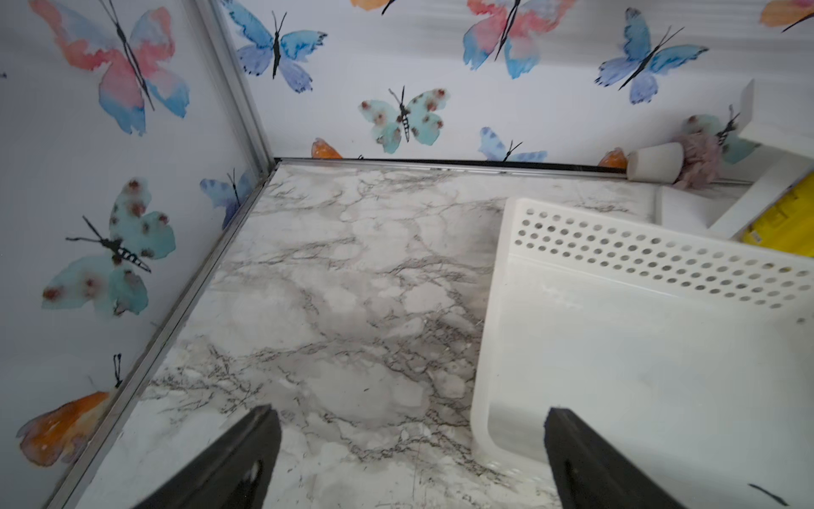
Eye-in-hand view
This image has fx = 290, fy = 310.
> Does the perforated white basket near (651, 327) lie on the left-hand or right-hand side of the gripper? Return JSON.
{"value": "right"}
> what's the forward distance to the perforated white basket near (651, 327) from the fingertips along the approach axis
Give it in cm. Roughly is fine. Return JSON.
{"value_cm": 18}
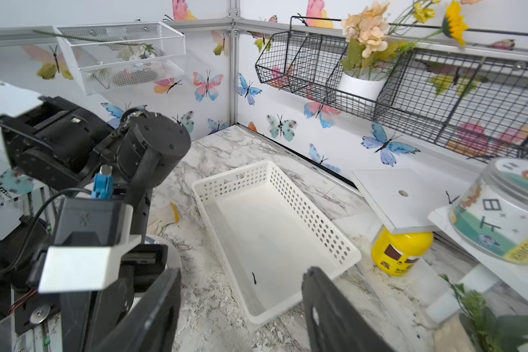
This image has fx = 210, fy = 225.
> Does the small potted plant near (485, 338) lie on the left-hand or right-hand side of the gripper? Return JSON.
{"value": "right"}
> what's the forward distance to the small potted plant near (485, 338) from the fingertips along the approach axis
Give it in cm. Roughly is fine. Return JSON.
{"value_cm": 10}
